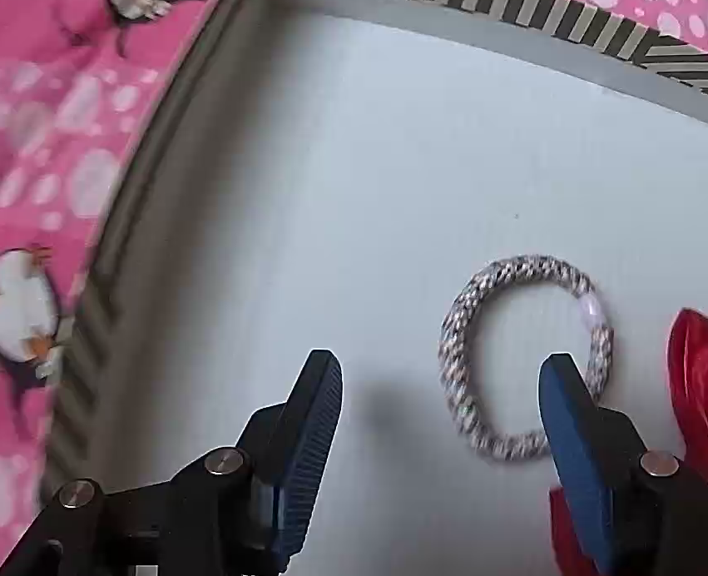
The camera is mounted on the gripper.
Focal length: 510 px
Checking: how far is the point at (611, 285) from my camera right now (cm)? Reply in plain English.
In camera coordinates, the point at (611, 285) has a depth of 15.5 cm.
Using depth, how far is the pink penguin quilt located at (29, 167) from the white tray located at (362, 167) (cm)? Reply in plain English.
The distance separating the pink penguin quilt located at (29, 167) and the white tray located at (362, 167) is roughly 12.6 cm.
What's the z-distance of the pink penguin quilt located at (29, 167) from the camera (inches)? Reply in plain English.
The estimated depth of the pink penguin quilt located at (29, 167) from the camera is 6.3 in.
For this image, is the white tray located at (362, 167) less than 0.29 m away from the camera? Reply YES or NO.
YES
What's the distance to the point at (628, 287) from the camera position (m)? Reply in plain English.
The estimated depth of the point at (628, 287) from the camera is 0.155 m.
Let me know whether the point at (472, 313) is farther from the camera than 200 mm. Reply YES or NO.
NO
